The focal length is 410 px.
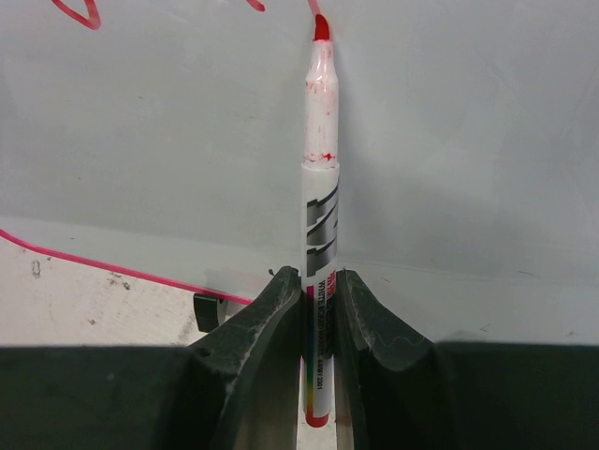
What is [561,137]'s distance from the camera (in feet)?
0.305

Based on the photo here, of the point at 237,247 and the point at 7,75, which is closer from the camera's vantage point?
the point at 7,75

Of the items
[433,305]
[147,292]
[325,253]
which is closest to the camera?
[325,253]

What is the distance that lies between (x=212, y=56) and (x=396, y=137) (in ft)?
0.169

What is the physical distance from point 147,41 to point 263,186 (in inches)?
2.16

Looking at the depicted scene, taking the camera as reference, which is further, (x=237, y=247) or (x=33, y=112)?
(x=237, y=247)

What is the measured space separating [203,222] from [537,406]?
0.153m

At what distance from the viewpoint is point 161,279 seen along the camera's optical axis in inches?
9.03

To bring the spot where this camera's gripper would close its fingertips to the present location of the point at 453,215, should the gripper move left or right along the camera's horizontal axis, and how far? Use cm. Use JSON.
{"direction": "right", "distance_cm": 4.1}

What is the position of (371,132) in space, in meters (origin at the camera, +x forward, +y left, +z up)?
(0.109, -0.019, 0.025)

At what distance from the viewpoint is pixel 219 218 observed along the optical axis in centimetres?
16.5

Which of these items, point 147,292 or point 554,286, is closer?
point 554,286

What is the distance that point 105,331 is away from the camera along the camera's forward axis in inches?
10.54

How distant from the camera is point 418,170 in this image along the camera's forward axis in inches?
4.48

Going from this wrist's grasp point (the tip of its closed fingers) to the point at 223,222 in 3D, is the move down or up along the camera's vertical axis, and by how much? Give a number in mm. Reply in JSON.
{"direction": "up", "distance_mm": 19}

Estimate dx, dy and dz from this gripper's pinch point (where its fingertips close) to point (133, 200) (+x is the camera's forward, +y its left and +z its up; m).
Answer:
(0.022, 0.075, 0.028)

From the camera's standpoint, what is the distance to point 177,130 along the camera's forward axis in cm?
13.0

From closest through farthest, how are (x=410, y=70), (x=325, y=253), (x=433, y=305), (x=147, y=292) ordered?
(x=410, y=70) → (x=325, y=253) → (x=433, y=305) → (x=147, y=292)

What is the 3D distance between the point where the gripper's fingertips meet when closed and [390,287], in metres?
0.037

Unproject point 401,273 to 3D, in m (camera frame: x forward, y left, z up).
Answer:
(0.157, -0.040, -0.019)

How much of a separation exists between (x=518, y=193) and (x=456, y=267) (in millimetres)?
42

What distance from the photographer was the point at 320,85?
0.320ft

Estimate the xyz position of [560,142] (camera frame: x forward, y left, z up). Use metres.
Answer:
(0.094, -0.063, 0.020)

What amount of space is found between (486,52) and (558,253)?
2.94 inches

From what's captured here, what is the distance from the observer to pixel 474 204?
0.387 feet

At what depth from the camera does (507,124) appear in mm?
94

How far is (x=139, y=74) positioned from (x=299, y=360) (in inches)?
3.66
